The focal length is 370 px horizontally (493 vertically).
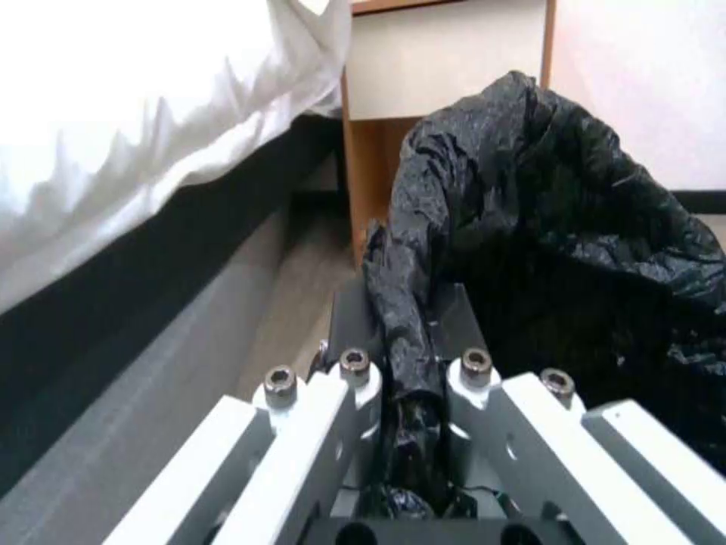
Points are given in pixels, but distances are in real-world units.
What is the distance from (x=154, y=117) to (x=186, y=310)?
20.9 centimetres

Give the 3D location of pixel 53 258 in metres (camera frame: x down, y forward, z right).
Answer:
(-0.009, 0.269, -0.229)

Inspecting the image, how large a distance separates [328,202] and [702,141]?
97.6 centimetres

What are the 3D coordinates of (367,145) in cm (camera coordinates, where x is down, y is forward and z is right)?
(-23.2, 88.7, 0.5)

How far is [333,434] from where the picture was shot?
78mm

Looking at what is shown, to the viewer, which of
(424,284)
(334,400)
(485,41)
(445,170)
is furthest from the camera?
(485,41)

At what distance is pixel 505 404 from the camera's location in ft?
0.26

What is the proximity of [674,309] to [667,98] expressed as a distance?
954 millimetres

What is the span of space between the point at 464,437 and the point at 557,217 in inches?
4.53

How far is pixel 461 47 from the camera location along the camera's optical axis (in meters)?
0.66

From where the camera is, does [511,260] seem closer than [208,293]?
Yes

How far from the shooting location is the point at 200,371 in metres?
0.50

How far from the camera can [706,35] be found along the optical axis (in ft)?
2.63

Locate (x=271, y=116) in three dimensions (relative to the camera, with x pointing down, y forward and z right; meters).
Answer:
(-0.172, 0.536, -0.136)

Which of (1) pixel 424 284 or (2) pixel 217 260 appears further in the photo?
(2) pixel 217 260

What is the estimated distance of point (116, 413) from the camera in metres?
0.37

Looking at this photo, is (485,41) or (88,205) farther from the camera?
(485,41)

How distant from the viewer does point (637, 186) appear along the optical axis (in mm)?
167

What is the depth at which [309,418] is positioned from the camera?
77mm

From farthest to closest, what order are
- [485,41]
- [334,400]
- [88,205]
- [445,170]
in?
[485,41], [88,205], [445,170], [334,400]

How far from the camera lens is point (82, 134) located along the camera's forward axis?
0.885ft

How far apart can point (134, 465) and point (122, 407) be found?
0.161ft

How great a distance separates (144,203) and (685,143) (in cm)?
112.4
